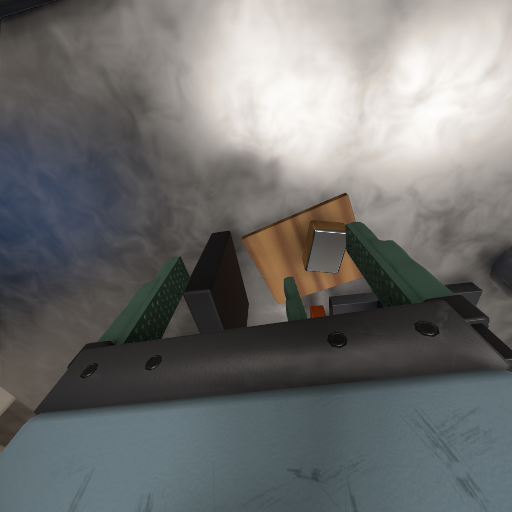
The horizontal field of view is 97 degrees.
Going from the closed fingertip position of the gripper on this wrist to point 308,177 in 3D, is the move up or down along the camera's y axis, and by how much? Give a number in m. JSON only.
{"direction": "up", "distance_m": 0.115}

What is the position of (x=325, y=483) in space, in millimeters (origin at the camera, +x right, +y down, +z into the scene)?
(11, 35, 34)

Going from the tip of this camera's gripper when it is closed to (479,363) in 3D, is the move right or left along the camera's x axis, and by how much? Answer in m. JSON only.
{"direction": "right", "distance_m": 0.040}

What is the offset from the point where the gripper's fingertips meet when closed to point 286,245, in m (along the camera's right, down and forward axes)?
(0.048, -0.016, 0.226)

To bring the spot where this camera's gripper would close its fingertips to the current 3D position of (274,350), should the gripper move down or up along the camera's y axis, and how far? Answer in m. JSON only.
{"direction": "down", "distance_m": 0.026}

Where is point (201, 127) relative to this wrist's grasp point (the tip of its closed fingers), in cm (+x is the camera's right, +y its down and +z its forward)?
(-7.8, -17.4, 15.4)

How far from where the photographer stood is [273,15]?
0.248 m

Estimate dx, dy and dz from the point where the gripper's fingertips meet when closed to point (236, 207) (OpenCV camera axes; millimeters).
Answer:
(-35, -77, 210)

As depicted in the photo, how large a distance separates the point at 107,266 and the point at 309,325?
0.480 metres

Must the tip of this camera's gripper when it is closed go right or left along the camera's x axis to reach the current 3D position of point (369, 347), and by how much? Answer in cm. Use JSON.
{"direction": "right", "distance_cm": 2.3}

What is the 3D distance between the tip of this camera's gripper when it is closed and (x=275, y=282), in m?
0.274

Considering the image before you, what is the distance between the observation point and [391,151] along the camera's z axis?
1.023 ft

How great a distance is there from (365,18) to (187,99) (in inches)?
8.71

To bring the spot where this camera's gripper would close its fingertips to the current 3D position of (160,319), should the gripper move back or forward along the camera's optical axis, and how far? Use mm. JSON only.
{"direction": "back", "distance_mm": 33}

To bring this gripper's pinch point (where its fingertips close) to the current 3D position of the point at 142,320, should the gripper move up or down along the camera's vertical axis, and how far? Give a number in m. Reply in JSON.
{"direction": "down", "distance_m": 0.032}

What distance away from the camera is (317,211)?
34.6 cm

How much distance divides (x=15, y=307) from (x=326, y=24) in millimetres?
768

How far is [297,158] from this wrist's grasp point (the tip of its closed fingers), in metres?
0.225

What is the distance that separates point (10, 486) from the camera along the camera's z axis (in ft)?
0.144

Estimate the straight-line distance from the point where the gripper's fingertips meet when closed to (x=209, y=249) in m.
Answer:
0.132
